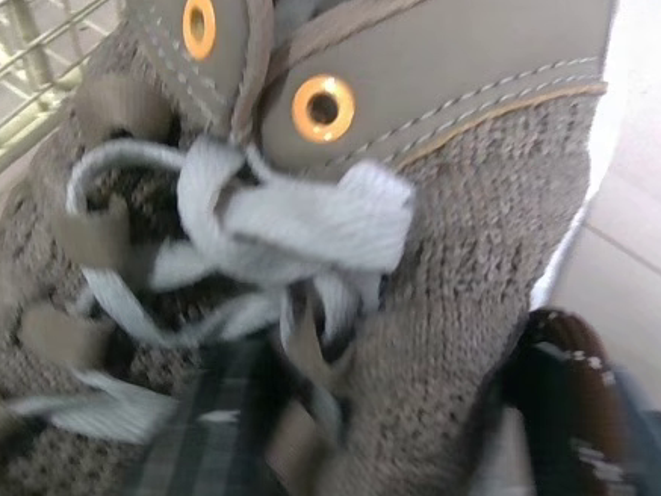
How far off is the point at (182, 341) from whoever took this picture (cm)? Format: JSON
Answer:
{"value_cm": 8.4}
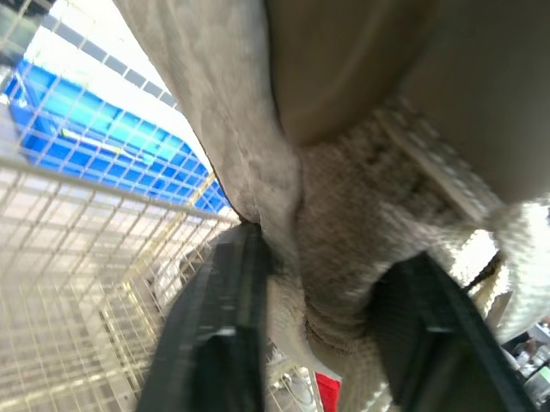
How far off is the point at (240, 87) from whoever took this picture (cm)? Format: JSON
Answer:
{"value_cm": 6.2}
